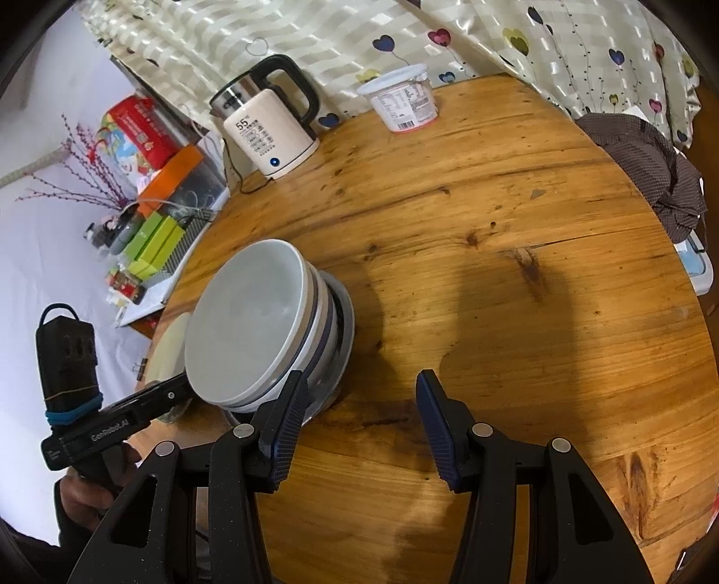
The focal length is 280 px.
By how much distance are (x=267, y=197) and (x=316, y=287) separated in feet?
1.353

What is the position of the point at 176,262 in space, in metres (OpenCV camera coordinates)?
(-0.481, -0.112, 0.610)

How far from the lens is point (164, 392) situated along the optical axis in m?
0.158

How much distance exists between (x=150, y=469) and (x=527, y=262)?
0.221 m

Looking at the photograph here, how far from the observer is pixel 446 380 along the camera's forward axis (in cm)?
15.2

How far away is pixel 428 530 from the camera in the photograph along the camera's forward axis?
0.107m

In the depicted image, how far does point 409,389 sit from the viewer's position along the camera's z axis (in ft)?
0.529

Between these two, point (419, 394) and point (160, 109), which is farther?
point (160, 109)

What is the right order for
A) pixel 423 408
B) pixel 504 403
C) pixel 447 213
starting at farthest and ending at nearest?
pixel 447 213 → pixel 504 403 → pixel 423 408

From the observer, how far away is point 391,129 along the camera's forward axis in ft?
1.223

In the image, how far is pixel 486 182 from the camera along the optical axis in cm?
22.0

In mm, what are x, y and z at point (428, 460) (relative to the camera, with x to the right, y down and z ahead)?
(39, 86, 131)

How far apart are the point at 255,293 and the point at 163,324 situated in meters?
0.429

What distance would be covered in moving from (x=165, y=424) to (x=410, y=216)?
1.304 ft

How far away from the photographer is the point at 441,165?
0.268m

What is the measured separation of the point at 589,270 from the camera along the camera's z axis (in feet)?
0.436

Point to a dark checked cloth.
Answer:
(647, 175)

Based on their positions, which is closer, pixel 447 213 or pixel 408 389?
pixel 408 389
